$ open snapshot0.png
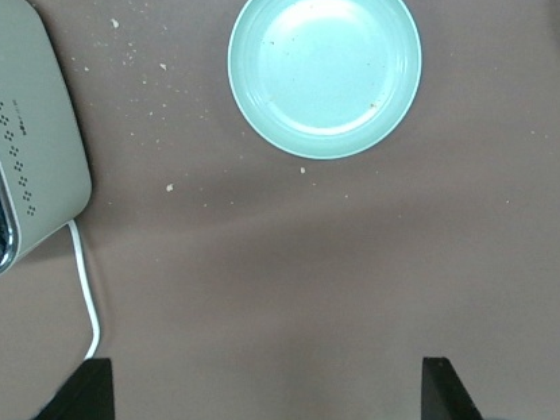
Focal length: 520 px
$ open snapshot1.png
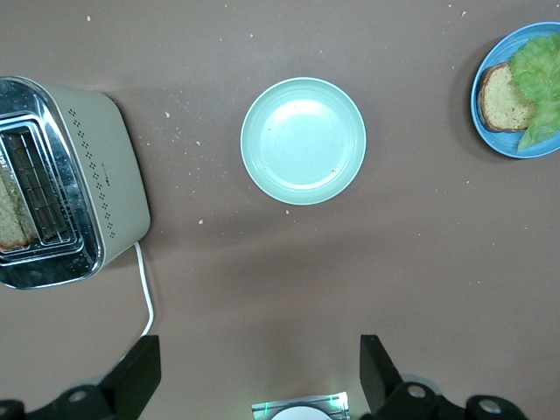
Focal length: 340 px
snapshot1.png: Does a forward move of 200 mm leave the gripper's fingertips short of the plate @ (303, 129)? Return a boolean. True
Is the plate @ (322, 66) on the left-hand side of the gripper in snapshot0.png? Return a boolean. False
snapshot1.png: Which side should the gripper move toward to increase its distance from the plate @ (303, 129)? Left
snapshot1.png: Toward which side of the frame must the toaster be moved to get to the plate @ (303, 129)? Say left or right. Right
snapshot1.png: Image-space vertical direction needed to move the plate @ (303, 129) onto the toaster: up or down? Down
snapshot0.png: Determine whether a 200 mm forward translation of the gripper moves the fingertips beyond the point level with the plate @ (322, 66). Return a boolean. False
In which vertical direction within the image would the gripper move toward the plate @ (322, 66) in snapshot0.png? Up
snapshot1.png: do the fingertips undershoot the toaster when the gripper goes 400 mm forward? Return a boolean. False
